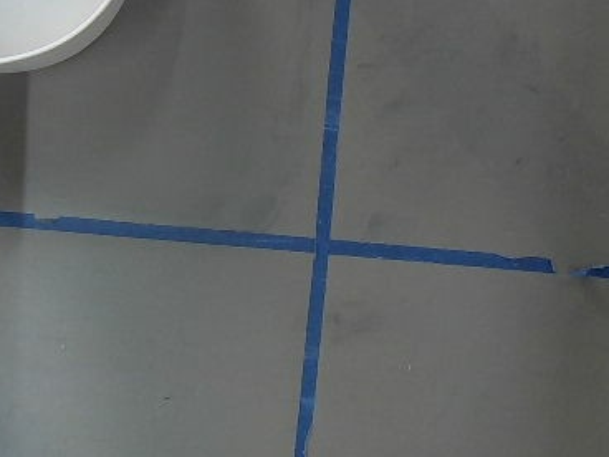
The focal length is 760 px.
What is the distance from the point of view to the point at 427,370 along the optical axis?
512 mm

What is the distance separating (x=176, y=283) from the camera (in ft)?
1.642

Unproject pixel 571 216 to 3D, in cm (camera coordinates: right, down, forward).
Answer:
(17.7, -0.8, 51.8)

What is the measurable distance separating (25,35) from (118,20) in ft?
0.201

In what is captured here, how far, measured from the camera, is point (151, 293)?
0.499m

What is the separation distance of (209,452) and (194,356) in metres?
0.065

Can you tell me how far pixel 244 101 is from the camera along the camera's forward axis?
0.502 meters

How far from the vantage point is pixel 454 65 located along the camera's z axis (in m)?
0.511

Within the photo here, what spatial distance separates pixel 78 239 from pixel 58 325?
5.8 cm

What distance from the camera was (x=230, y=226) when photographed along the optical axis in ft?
1.649

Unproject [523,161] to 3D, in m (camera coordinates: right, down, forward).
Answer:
(0.144, -0.044, 0.515)

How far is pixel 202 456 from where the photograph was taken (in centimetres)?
50.3

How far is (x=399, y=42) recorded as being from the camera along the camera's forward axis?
1.669ft

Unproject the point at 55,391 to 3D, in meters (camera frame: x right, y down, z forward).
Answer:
(-0.165, 0.108, 0.496)

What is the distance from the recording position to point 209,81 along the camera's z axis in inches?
19.71

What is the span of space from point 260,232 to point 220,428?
13.2cm

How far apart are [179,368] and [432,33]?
0.276m

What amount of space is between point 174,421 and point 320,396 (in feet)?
0.322
